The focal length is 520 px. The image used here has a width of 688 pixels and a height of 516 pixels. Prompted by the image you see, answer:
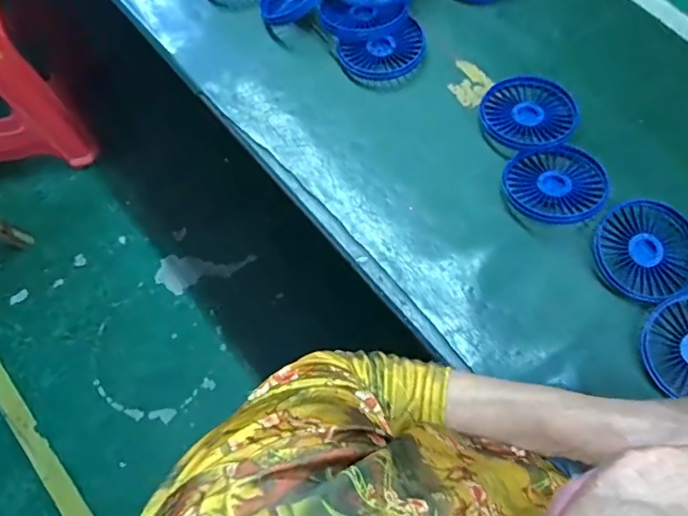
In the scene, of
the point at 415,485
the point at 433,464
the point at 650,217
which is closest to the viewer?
the point at 415,485

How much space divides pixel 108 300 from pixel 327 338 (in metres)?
0.508

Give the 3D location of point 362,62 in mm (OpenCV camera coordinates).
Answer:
(19, -195, 520)

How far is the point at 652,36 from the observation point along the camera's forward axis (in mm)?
491

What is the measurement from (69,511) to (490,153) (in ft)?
3.489

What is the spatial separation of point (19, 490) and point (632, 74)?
123.7 centimetres

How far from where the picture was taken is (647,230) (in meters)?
0.437

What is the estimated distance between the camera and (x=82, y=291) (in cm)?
121.4

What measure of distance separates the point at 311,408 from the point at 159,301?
1000 mm

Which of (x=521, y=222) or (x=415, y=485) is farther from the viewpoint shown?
(x=521, y=222)

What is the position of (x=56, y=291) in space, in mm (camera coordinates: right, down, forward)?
(-651, 78, 1208)

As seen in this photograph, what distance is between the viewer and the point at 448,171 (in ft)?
1.575

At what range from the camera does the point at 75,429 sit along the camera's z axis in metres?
1.088

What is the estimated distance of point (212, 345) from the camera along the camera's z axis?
45.60 inches

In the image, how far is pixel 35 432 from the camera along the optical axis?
1089 millimetres

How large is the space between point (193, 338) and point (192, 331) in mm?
16

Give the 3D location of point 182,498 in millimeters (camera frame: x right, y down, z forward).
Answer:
(-60, 90, 194)

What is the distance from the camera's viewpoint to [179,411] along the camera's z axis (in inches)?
43.84

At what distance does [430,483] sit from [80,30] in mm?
1364

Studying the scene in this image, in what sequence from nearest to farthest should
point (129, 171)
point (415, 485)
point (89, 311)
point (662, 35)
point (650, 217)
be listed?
point (415, 485) < point (650, 217) < point (662, 35) < point (89, 311) < point (129, 171)

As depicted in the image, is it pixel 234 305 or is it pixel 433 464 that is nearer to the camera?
pixel 433 464

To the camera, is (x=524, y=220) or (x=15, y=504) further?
(x=15, y=504)

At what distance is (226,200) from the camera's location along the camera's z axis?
4.172 ft
